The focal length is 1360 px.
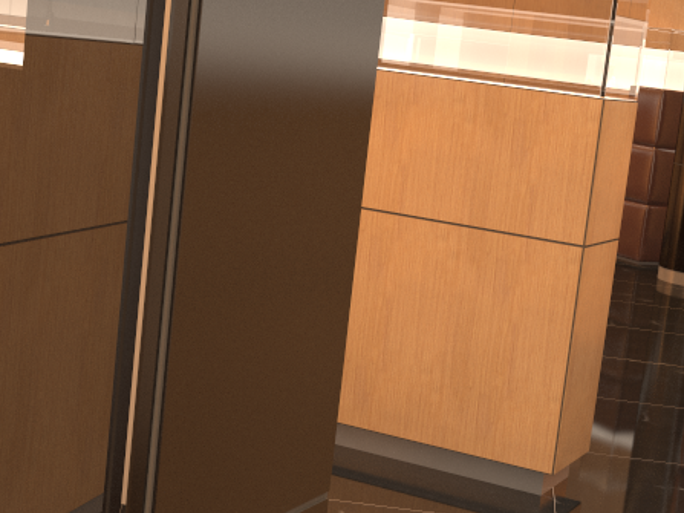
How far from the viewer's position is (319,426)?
174 cm

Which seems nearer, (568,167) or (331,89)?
(331,89)

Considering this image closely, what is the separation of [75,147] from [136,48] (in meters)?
0.14

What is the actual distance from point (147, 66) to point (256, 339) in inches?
14.5

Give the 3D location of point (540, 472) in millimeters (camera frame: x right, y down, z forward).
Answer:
(714, 775, 4827)

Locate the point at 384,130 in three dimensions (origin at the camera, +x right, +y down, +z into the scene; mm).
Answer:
(160, -462, 5007)

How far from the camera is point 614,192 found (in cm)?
487

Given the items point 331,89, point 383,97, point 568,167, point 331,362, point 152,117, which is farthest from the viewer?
point 383,97

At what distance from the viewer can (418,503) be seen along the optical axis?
15.3ft

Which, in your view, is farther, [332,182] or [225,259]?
[332,182]

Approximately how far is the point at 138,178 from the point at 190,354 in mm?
207

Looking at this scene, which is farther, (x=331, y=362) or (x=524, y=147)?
(x=524, y=147)

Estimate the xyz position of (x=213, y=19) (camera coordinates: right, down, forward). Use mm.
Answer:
(-128, -238, 1384)

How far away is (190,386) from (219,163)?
24 centimetres

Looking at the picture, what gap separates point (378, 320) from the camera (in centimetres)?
509

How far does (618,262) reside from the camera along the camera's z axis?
449 inches

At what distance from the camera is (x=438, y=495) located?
4781 millimetres

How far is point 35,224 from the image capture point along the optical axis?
1185 millimetres

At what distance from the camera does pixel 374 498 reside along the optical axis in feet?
15.4

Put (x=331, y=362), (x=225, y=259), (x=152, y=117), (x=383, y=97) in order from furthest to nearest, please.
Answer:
(x=383, y=97)
(x=331, y=362)
(x=225, y=259)
(x=152, y=117)

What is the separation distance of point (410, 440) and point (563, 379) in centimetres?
66

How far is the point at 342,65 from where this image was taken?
1630 millimetres

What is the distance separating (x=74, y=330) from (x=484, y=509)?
11.7ft
